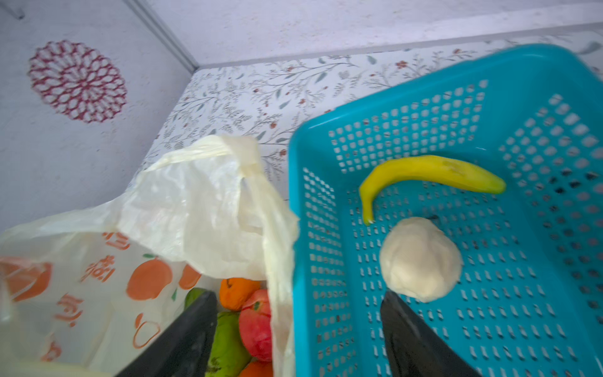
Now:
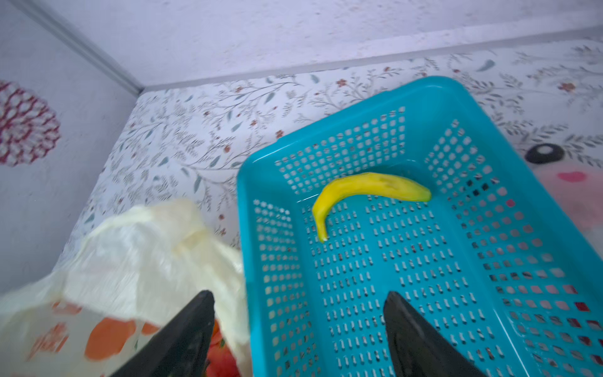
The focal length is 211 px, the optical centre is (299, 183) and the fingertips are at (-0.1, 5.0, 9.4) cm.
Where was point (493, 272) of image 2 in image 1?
[584, 283]
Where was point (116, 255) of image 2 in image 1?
[169, 194]
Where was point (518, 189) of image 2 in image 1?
out of view
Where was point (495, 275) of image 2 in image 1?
[588, 286]
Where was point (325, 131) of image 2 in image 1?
[389, 102]
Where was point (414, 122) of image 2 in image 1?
[495, 100]
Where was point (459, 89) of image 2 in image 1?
[569, 58]
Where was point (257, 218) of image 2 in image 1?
[305, 185]
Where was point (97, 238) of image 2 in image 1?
[154, 174]
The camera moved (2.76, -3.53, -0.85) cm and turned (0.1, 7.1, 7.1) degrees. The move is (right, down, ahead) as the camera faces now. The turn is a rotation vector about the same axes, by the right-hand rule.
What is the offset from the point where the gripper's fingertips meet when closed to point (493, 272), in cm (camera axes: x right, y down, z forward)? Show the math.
In image 1: (584, 283)
Lens distortion: small
Corrected for the turn = (584, 283) rotated by (-0.1, -7.1, -7.1) degrees = (529, 240)
Shift in x = 529 - 493 = 36 px
Pixels from centre = 529 - 299 = 230 px
Depth = (focal length * move right - pixels from centre * move ahead) / shift = (211 * 2.76 - 230 * (-0.85)) / 36 = (582.36 - (-195.5)) / 36 = 777.86 / 36 = 21.6 cm
Right of the camera ≈ 19.9 cm
Down from the camera ≈ 8.6 cm
Offset = (right, down, depth) - fingertips = (19.9, 8.6, 21.6) - (-0.1, 5.0, 9.4) = (20.0, 3.6, 12.2) cm
If I closed now, would that point be between the fingertips? no
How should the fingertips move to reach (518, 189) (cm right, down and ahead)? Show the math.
In image 1: out of view, so can't triangulate
Depth by eye ≈ 16.9 cm
Right of the camera = (x - centre x) * depth / focal length = (518 - 299) * 16.9 / 211 = 17.5 cm
Down from the camera = (y - centre y) * depth / focal length = (189 - 183) * 16.9 / 211 = 0.5 cm
Offset = (right, down, depth) - fingertips = (17.5, 0.5, 16.9) - (-0.1, 5.0, 9.4) = (17.6, -4.5, 7.5) cm
If I closed now, would that point be between the fingertips? no
